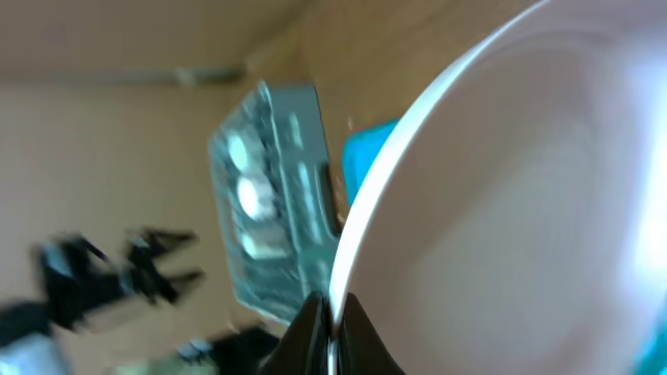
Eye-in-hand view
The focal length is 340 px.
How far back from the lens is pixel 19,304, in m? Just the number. 0.462
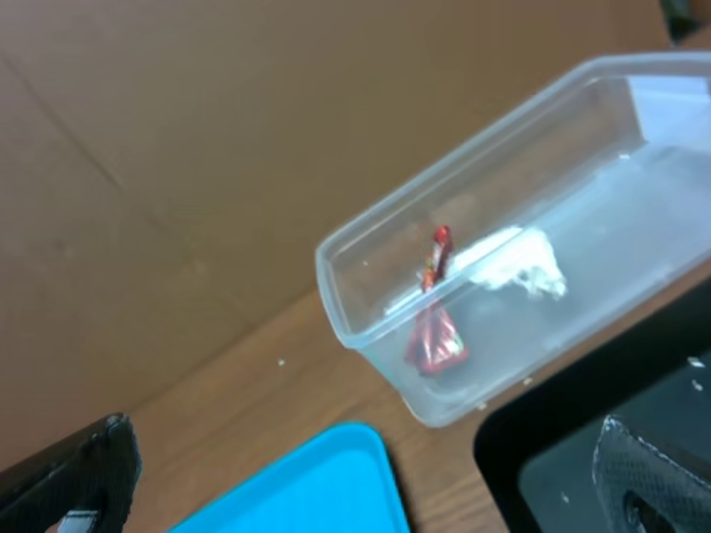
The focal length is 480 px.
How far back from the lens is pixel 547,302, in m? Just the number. 0.322
